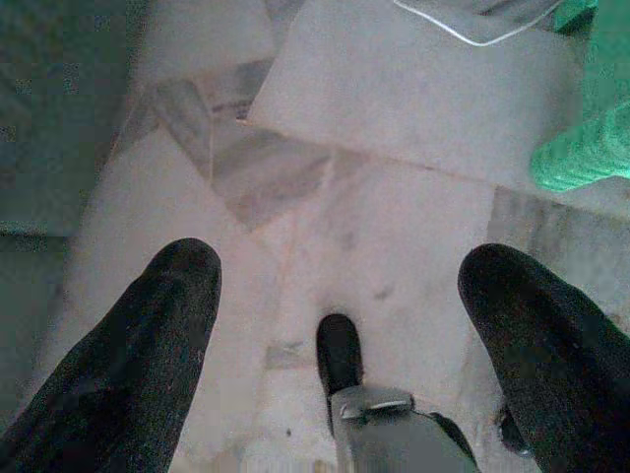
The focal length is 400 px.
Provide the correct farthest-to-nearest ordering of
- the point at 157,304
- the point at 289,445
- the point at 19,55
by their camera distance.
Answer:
the point at 289,445 > the point at 19,55 > the point at 157,304

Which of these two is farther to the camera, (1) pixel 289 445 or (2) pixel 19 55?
(1) pixel 289 445

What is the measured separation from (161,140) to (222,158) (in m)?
0.113

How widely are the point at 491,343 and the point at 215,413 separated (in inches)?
25.71

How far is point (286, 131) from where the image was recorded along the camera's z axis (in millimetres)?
697

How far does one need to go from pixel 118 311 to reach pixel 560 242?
0.754 meters

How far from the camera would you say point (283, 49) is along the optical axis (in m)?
0.714

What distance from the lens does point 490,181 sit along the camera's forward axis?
686mm

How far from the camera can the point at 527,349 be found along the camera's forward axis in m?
0.076

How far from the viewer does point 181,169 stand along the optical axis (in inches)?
27.25

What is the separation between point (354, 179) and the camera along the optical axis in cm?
68.8

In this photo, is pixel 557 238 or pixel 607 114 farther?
pixel 557 238

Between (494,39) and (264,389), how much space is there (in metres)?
0.724

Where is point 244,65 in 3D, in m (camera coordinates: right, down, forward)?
(-0.130, -0.304, 0.712)

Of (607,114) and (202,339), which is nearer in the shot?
(202,339)

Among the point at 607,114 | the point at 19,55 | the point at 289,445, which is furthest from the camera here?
the point at 289,445

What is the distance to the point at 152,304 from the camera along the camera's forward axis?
0.073m

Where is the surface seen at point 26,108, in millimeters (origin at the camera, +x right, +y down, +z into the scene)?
(-323, -142, 443)

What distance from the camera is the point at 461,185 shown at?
68.6cm

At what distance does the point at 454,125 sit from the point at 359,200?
21.2cm

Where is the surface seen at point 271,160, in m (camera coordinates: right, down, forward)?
(-0.080, -0.132, 0.691)

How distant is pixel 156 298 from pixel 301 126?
655 mm

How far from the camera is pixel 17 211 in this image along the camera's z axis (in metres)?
0.486
